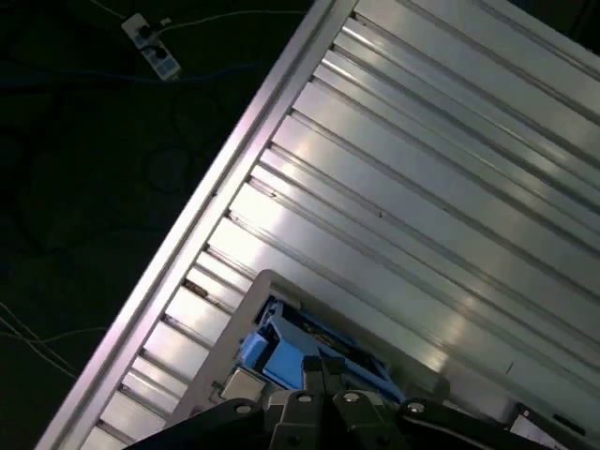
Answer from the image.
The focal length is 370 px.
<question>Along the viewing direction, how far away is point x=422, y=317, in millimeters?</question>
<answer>367 mm.</answer>
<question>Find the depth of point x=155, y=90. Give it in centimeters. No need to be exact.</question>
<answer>120 cm.</answer>
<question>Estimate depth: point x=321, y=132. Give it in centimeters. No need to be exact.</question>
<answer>38 cm.</answer>
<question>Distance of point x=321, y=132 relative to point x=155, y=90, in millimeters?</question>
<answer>1017 mm.</answer>
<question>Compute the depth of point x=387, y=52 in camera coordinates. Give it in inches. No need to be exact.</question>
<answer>15 in.</answer>
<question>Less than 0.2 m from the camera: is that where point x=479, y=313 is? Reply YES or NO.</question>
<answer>NO.</answer>
